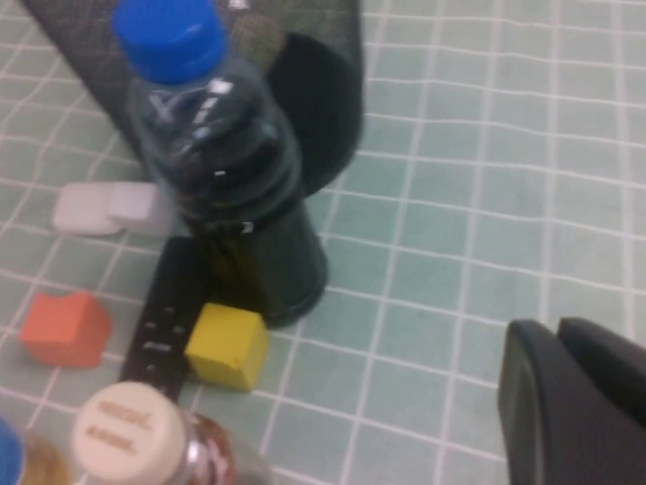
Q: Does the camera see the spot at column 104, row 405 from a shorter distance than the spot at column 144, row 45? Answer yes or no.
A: Yes.
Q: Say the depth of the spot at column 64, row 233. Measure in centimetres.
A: 46.1 centimetres.
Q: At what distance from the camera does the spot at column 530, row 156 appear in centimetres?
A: 46.0 centimetres.
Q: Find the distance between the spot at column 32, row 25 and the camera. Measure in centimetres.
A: 62.8 centimetres.
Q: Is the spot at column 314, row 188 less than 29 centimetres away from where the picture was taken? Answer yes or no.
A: No.
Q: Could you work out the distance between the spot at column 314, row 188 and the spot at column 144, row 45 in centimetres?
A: 22.2 centimetres.
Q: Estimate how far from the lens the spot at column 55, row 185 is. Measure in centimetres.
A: 50.0 centimetres.
